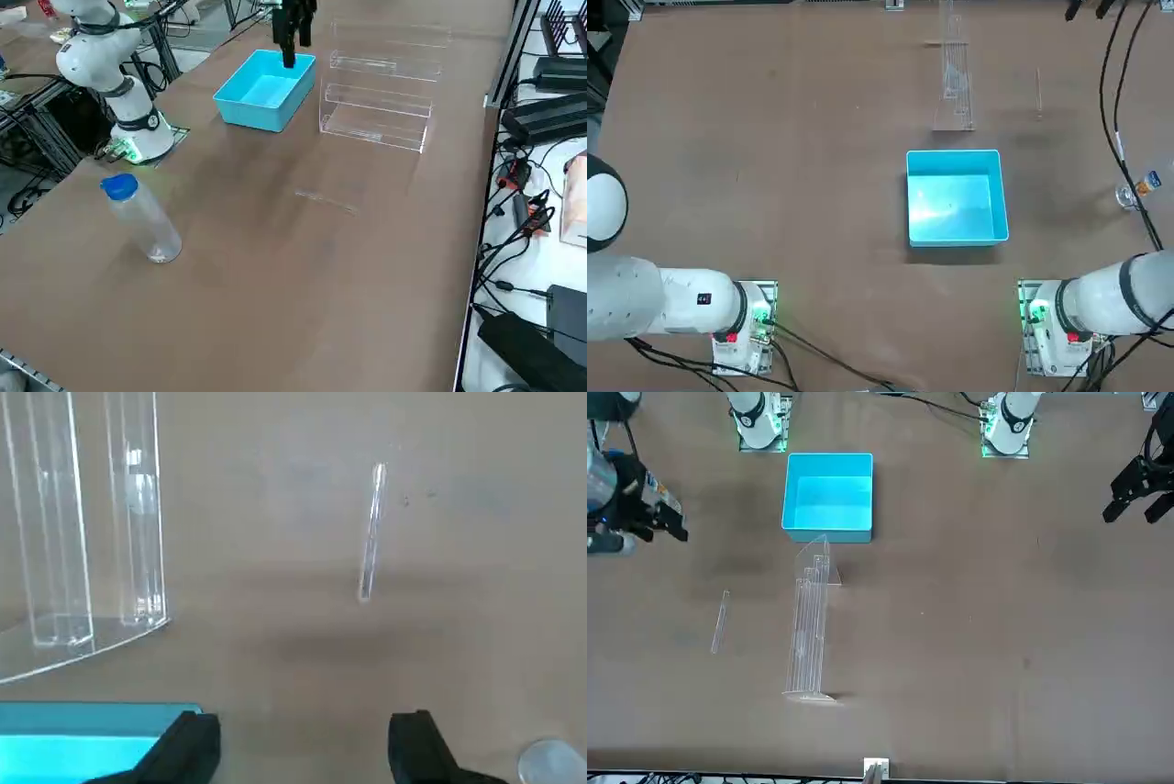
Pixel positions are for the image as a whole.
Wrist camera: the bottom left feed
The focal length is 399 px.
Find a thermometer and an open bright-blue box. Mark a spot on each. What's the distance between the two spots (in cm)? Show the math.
Thermometer: at (370, 532), depth ≈ 50.8 cm
Open bright-blue box: at (93, 755), depth ≈ 56.7 cm
Gap across the image ≈ 50.0 cm
Depth gap = 56.7 - 50.8 = 5.9 cm
Distance = √(gap across the image² + depth gap²) = √(50.0² + 5.9²) = 50.3 cm
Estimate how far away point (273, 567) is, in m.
0.515
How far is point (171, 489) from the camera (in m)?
0.494
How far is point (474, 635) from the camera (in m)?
0.538
